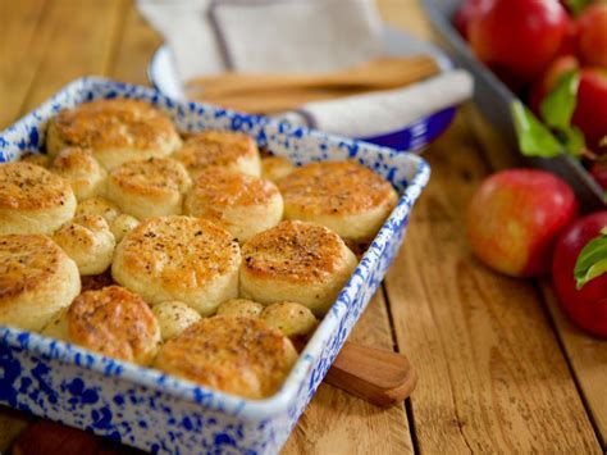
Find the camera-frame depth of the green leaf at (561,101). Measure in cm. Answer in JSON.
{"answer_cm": 85.6}
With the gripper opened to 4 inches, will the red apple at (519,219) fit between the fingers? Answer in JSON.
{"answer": true}
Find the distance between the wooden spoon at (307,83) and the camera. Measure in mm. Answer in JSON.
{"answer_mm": 965}
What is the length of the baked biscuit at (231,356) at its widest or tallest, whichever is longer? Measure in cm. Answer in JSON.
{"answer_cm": 7.0}
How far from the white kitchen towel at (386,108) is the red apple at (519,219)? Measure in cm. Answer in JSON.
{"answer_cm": 14.8}
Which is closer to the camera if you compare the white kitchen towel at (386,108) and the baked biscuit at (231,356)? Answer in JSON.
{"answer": "baked biscuit"}
